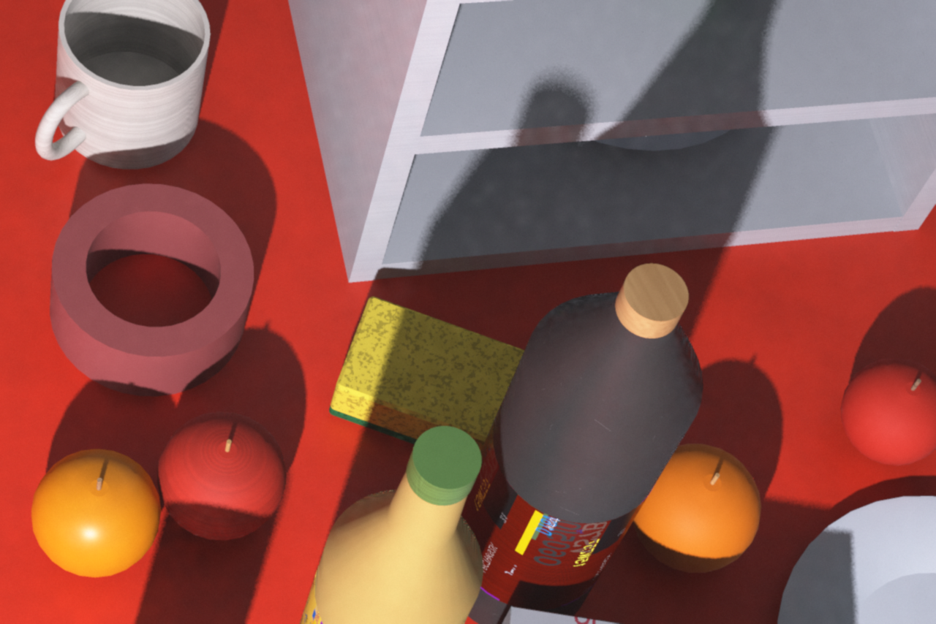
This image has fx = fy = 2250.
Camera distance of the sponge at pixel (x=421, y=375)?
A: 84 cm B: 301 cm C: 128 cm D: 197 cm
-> C
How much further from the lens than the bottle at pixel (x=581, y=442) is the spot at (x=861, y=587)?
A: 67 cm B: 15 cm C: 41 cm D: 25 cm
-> D
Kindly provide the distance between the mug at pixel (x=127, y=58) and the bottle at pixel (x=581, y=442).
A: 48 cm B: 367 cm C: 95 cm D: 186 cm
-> A
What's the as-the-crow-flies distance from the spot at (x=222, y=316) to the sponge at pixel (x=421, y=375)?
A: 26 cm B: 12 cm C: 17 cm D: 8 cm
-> B
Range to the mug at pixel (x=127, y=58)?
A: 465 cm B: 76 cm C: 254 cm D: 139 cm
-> D
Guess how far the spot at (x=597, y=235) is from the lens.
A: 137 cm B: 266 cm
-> A
